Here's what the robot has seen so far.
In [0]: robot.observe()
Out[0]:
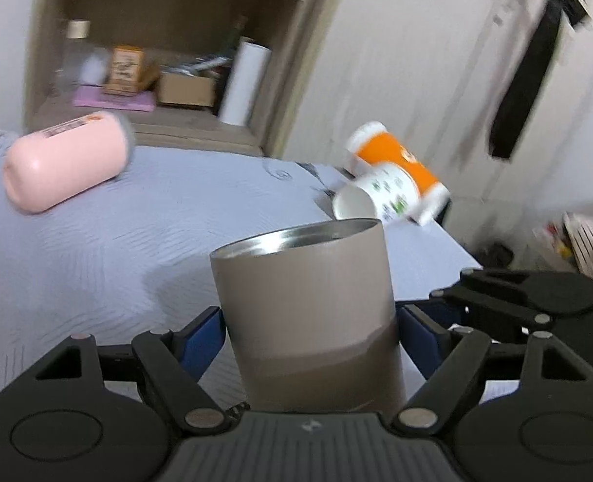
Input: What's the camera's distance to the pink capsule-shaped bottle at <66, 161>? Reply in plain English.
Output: Depth: 227 mm.
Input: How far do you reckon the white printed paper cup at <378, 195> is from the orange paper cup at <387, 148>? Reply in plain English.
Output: Around 127 mm, point to point.
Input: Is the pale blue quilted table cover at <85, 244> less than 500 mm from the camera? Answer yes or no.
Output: Yes
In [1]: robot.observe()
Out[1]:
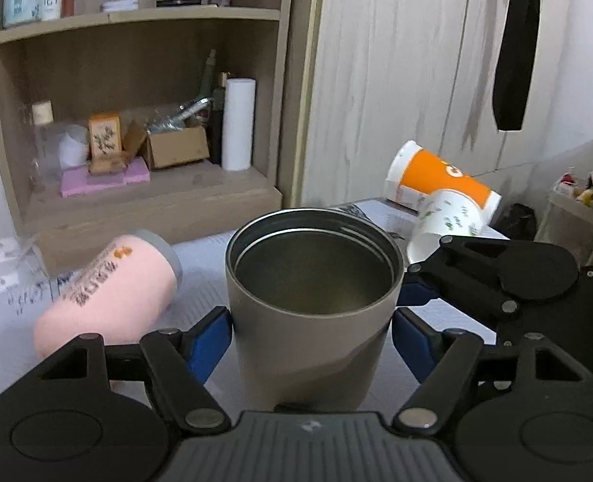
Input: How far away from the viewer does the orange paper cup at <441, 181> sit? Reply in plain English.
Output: I'd estimate 390 mm.
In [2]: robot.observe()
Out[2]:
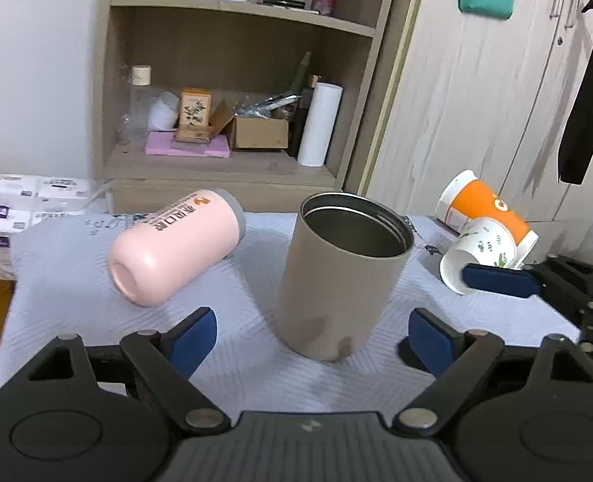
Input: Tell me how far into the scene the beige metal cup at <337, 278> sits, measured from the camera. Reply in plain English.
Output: Close to 204 mm.
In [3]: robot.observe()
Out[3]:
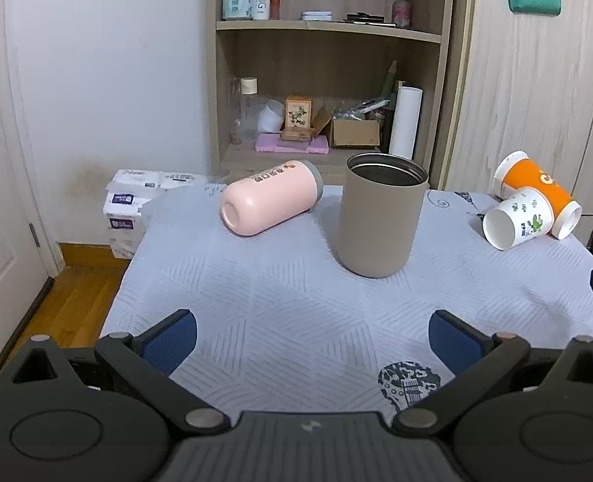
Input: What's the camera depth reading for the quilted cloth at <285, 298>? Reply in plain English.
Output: I'd estimate 313 mm.
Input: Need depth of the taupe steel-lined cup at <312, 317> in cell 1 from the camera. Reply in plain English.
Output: I'd estimate 113 mm.
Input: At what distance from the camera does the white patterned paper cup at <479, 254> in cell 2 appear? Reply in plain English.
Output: Its depth is about 326 mm.
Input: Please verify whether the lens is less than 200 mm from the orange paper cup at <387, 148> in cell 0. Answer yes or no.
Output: No
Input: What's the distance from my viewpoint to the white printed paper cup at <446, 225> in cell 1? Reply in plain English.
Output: The camera is 308 mm from the white printed paper cup at <446, 225> in cell 1.
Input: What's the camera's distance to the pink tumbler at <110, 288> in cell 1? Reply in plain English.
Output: Its depth is about 193 mm.
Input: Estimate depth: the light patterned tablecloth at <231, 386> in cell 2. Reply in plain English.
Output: Estimated at 219 mm.
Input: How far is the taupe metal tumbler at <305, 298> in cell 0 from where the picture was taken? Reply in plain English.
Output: Around 118 mm.
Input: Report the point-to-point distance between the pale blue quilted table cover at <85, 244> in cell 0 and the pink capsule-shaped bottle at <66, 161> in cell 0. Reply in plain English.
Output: Around 65 mm.
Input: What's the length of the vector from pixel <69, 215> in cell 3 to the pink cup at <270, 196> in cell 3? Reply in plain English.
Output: Somewhere around 1230 mm.
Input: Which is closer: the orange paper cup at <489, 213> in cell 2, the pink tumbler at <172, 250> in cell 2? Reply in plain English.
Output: Should be the pink tumbler.
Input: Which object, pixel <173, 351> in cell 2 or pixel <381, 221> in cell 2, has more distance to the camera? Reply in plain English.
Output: Pixel <381, 221> in cell 2, by depth.
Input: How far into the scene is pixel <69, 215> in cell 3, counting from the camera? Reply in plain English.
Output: The camera is 1237 mm from pixel <69, 215> in cell 3.
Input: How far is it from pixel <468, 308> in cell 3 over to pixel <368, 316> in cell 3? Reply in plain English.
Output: Approximately 98 mm.
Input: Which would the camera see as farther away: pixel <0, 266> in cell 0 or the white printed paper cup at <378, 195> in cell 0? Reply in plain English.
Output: The white printed paper cup at <378, 195> in cell 0 is further.
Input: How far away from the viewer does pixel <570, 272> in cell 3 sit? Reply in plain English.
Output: Approximately 351 mm.
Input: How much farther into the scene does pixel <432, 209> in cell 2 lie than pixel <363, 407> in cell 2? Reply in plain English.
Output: 527 mm farther.
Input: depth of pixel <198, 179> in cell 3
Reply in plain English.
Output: Roughly 976 mm.
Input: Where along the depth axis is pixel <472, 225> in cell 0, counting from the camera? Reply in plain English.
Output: Pixel <472, 225> in cell 0 sits about 1143 mm away.
